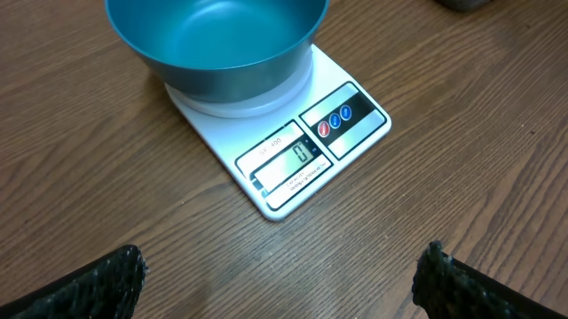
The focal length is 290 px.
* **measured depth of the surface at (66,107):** 29 centimetres
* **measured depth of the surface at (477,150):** 28 centimetres
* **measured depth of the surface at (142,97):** 29 centimetres
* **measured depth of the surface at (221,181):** 26 centimetres
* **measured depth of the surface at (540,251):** 24 centimetres
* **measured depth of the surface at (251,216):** 25 centimetres
